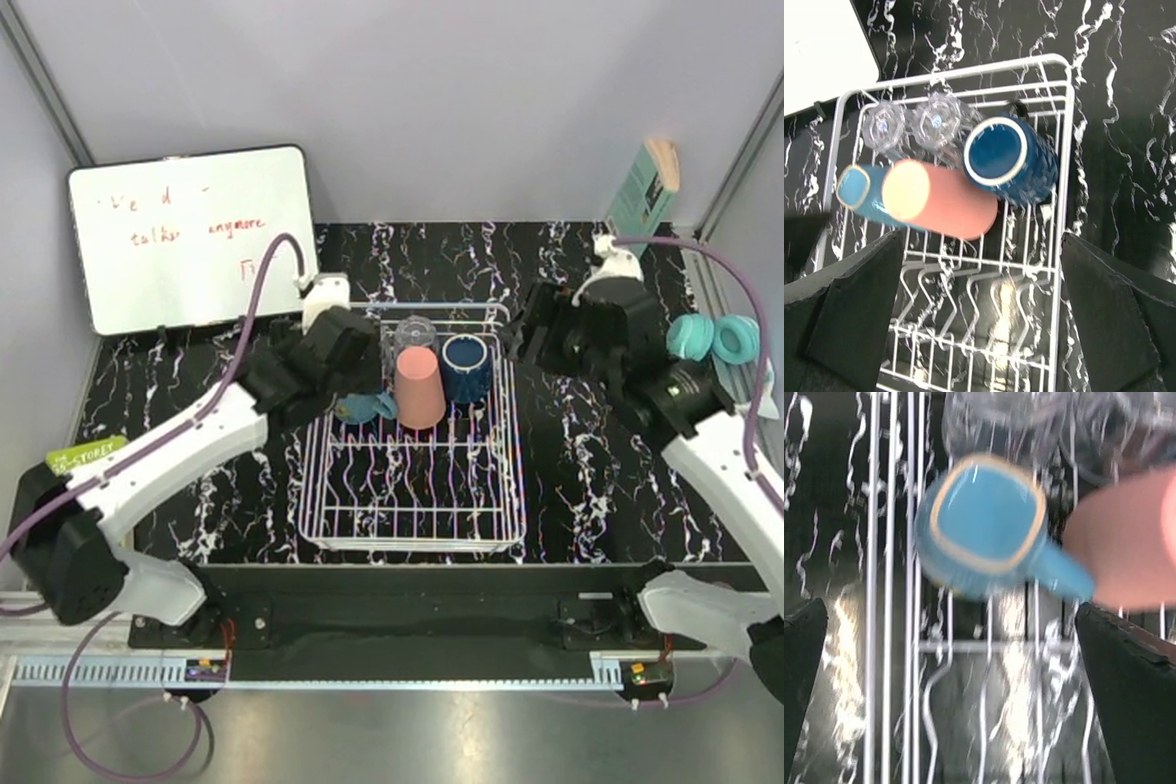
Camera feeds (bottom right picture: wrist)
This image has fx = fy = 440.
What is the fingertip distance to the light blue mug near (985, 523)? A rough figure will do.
About 65 millimetres.
